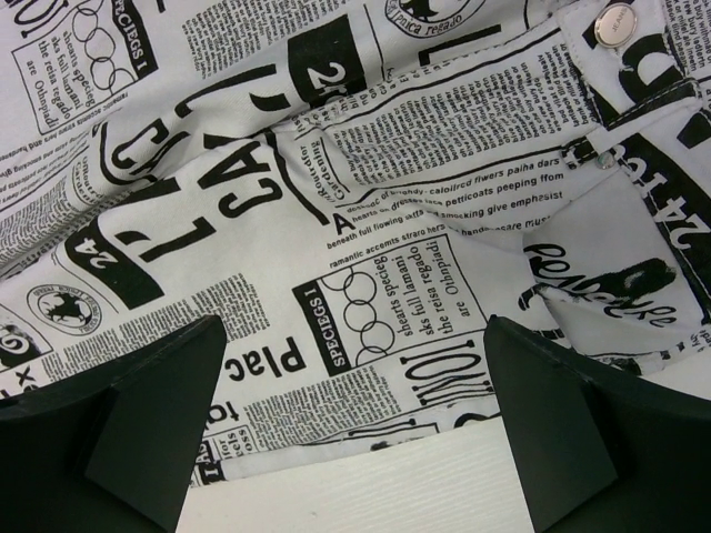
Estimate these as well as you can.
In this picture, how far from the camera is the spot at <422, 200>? Maybe 23.1 centimeters.
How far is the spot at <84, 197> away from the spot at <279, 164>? Roughly 12.5 centimeters in a straight line.
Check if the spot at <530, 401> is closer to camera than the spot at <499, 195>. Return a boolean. true
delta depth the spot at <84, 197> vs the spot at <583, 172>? Close to 4.7 centimeters.
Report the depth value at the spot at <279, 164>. Around 22.6 centimeters.
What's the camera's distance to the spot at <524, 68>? 20.5 centimeters or so.
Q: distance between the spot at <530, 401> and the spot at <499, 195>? Around 13.2 centimeters, point to point.
